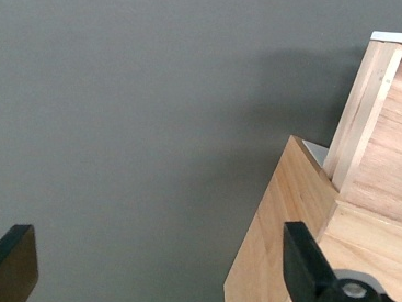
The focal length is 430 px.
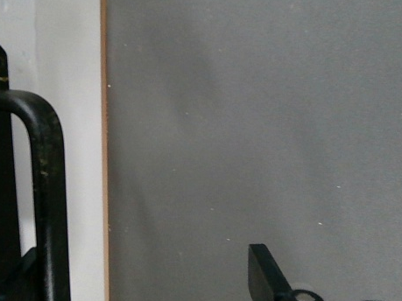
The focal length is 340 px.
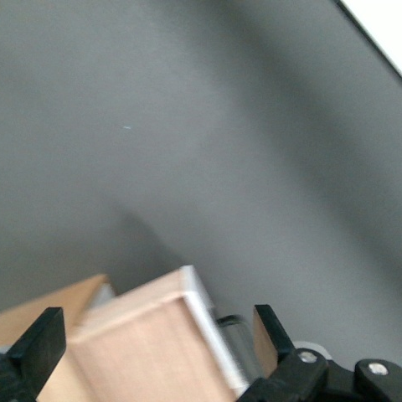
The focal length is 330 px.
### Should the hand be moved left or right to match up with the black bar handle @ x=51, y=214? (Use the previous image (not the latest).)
left

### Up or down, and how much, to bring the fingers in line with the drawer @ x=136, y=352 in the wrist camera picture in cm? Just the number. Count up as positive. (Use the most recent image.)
-18.1

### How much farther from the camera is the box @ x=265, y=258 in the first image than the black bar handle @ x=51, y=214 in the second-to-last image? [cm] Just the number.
39.1

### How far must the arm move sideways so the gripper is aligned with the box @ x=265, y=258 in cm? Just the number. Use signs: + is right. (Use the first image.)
10.3

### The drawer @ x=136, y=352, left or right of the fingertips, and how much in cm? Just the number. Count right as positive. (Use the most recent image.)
-5.6

